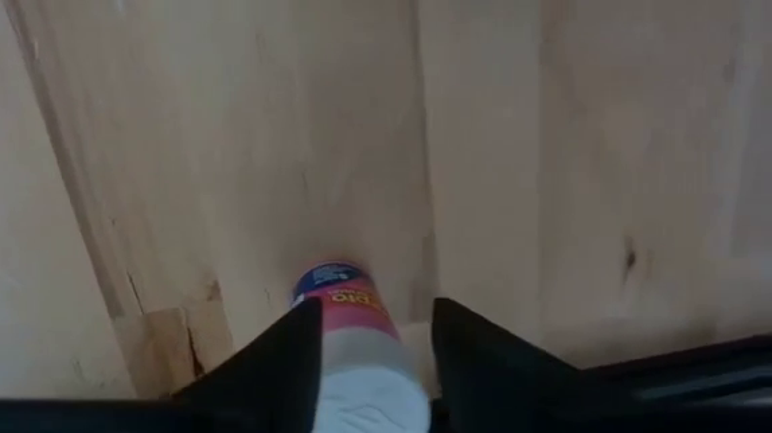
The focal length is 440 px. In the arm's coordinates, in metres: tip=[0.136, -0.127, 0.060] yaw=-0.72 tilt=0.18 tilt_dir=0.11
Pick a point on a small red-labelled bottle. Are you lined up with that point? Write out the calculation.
Small red-labelled bottle: at (353, 370)
Where the gripper would land: (346, 251)
Offset right in the image ≈ -0.008 m
Offset up in the image ≈ -0.012 m
Image right, in the arm's axes = (cos(yaw), sin(yaw)) = (cos(-0.72), sin(-0.72)) = (0.752, -0.659)
Image up, in the arm's axes = (-sin(yaw), cos(yaw)) = (0.659, 0.752)
Move = offset right · image right + offset up · image up = -0.008 · (0.752, -0.659) + (-0.012) · (0.659, 0.752) = (-0.014, -0.004) m
Target = tip + move = (0.136, -0.127) + (-0.014, -0.004) = (0.122, -0.131) m
Length of the move = √((-0.014)² + (-0.004)²) = 0.015 m
Lined up (within 0.02 m)? 0.015 < 0.02, so yes
